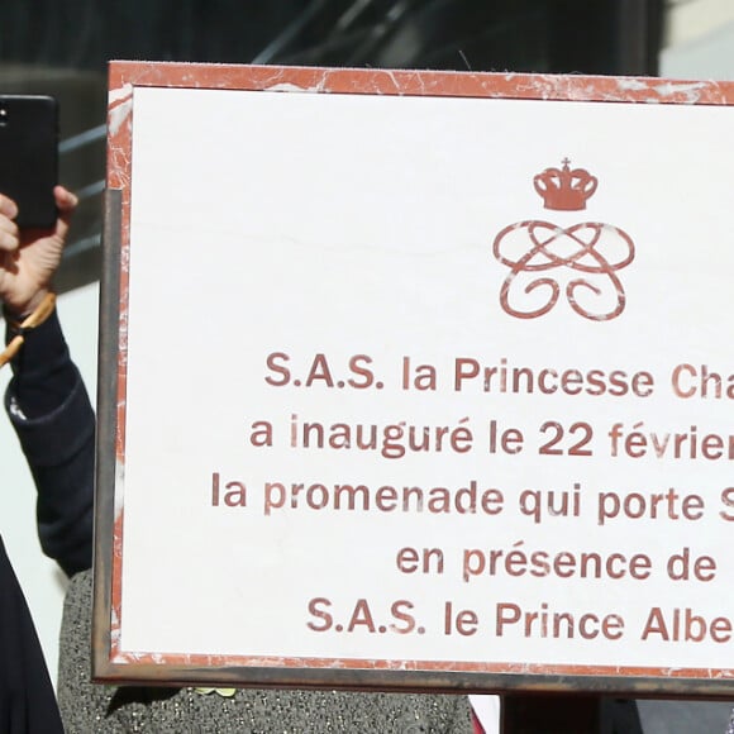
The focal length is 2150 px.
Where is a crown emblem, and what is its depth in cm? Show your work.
Position in the image: (565, 187)
Endpoints: (533, 184), (595, 187)
Size in the image = √((595 − 533)² + (187 − 184)²) = 62 px
Actual size ≈ 5.2 cm
Distance = focal length × actual size ÷ size in the image = 2150 × 5.2 ÷ 62 = 180.3 cm
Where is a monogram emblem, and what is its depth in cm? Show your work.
Position in the image: (563, 255)
Endpoints: (566, 158), (571, 308)
Size in the image = √((571 − 566)² + (308 − 158)²) = 150 px
Actual size ≈ 12.5 cm
Distance = focal length × actual size ÷ size in the image = 2150 × 12.5 ÷ 150 = 179.2 cm
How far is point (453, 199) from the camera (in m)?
1.803
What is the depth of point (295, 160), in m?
1.808
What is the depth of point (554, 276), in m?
1.804
